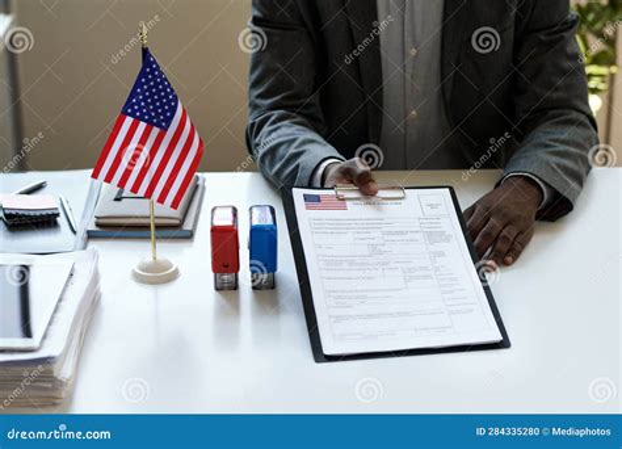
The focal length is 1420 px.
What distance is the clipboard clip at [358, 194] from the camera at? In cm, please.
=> It's roughly 188.1 cm from the lens.
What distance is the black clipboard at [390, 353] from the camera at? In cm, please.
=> 166.6 cm from the camera.
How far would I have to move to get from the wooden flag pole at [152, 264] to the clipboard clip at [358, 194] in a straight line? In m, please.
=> I get 0.288 m.
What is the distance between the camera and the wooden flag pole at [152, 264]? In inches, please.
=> The camera is 72.2 in from the wooden flag pole at [152, 264].
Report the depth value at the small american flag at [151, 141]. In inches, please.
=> Looks like 71.2 in.
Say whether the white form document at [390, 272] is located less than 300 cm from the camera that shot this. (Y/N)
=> Y
